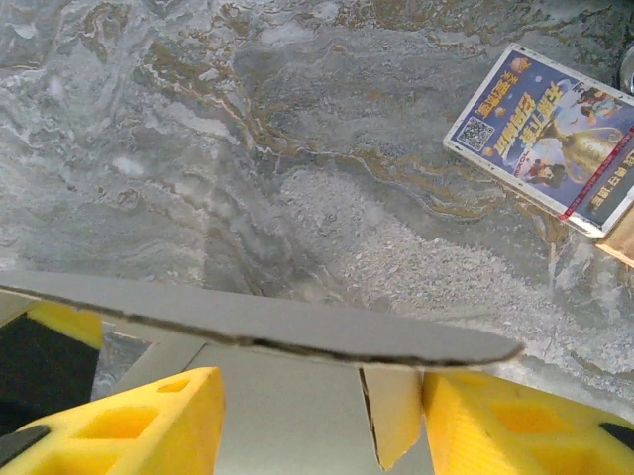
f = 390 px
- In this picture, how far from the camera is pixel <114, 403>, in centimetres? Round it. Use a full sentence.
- In this image, the depth of pixel <114, 403> is roughly 7 centimetres.
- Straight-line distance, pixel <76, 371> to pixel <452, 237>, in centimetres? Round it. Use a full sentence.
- The vector from pixel <76, 371> to pixel <452, 237> has a length of 20 centimetres.
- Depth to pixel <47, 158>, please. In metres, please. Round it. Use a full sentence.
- The estimated depth of pixel <47, 158> from the camera is 0.34 metres.
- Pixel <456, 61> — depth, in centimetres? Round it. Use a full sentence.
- In camera coordinates, pixel <456, 61> has a depth of 22 centimetres.
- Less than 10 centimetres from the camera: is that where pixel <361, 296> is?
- No
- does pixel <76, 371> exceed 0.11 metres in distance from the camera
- Yes
